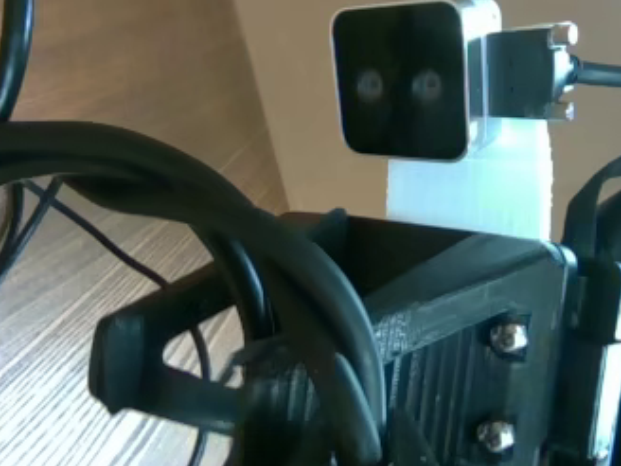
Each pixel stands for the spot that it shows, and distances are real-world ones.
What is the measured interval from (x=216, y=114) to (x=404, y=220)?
0.543 m

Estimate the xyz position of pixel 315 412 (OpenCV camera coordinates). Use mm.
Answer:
(1, 26, 91)

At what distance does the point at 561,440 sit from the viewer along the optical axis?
0.147 m

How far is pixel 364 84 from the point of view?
0.168 m

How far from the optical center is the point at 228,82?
716mm

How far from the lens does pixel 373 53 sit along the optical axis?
164 millimetres

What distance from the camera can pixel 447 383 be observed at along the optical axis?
0.126 metres

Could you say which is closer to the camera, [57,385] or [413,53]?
[413,53]

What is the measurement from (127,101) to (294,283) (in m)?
0.479

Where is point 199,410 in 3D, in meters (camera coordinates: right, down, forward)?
(-0.023, 0.037, 0.132)

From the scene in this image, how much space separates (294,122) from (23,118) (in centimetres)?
42.0

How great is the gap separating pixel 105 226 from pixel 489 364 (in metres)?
0.414

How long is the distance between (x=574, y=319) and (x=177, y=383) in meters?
0.095

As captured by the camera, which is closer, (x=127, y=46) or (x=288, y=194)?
(x=127, y=46)

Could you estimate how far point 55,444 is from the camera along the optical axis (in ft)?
1.390

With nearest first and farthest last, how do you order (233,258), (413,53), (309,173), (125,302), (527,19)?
1. (233,258)
2. (413,53)
3. (125,302)
4. (527,19)
5. (309,173)

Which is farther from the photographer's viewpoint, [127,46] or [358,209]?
[358,209]

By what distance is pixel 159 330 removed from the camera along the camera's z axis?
0.406 feet

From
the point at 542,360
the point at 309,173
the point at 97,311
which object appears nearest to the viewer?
the point at 542,360

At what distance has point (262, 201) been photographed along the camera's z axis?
77.8cm

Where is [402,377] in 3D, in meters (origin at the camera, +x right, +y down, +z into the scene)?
(0.019, 0.029, 0.122)

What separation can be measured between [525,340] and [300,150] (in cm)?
70.8

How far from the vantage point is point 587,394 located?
0.144 meters
